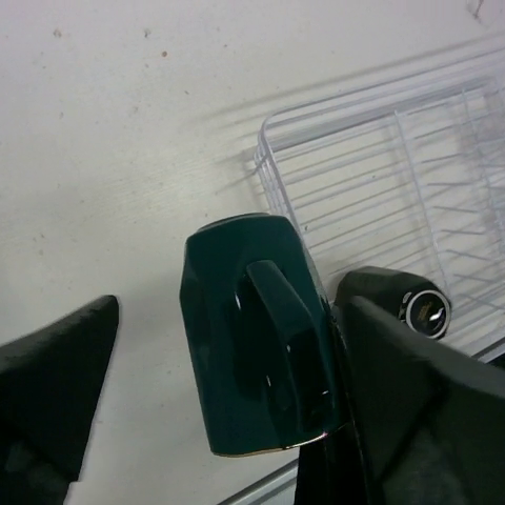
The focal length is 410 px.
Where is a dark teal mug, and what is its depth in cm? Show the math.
Position in the image: (257, 316)
Endpoints: (237, 217), (283, 448)
Span in pixels = sqrt((283 - 237)^2 + (448 - 217)^2) = 236 px
Real span: about 10.8 cm
Depth = focal length * real span / span in pixels = 410 * 10.8 / 236 = 18.8 cm
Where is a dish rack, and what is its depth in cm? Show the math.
Position in the image: (437, 174)
Endpoints: (409, 75), (485, 337)
Span in pixels = sqrt((485 - 409)^2 + (337 - 75)^2) = 273 px
Real span: about 37.3 cm
Depth = focal length * real span / span in pixels = 410 * 37.3 / 273 = 56.0 cm
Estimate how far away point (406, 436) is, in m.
0.092
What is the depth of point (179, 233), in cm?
45.2
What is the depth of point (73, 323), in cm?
11.5
